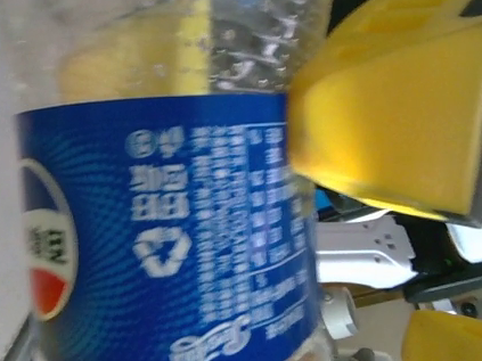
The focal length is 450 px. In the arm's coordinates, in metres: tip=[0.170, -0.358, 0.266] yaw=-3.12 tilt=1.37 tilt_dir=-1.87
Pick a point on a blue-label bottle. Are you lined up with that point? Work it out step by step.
Blue-label bottle: pixel (169, 272)
Spot straight below the gripper: left of the image
Offset right in the image: about -0.029 m, ignoring height (the point only appears right of the landing spot because of the viewpoint)
Offset up in the image: about -0.004 m
Image right, in the arm's axes = (cos(yaw), sin(yaw)) = (cos(-3.12), sin(-3.12)) = (-1.000, -0.022)
Image up, in the arm's axes = (-sin(yaw), cos(yaw)) = (0.022, -1.000)
Move = offset right * image right + offset up * image up = -0.029 * (-1.000, -0.022) + (-0.004) * (0.022, -1.000) = (0.029, 0.005) m
Target = tip + move = (0.170, -0.358) + (0.029, 0.005) = (0.199, -0.353) m
Distance to move = sqrt(0.029^2 + 0.005^2) = 0.029 m
Lined up (within 0.02 m)? 0.029 >= 0.02, so no
